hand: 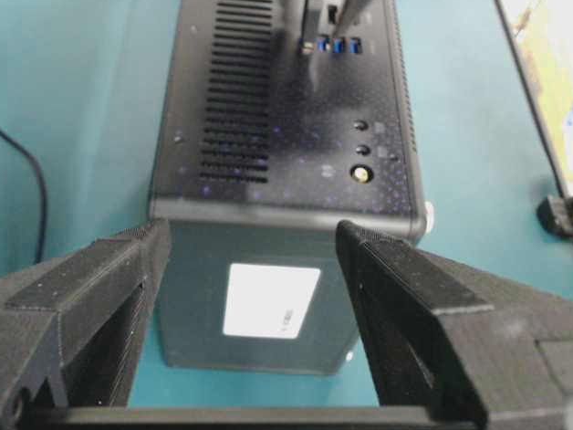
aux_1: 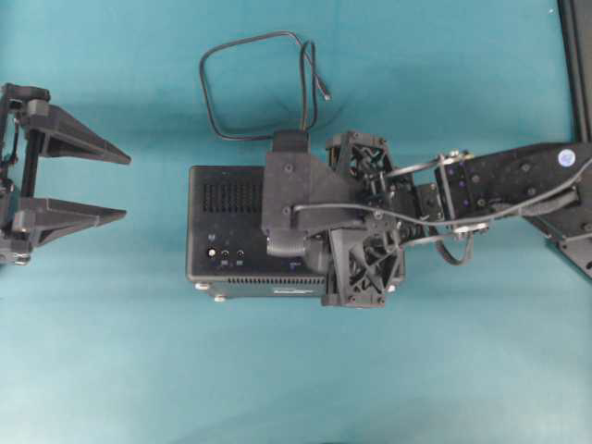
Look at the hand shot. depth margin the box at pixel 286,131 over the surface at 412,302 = 16 cm
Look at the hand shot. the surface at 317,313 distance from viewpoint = 31 cm
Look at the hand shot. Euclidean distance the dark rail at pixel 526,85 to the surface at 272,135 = 44 cm
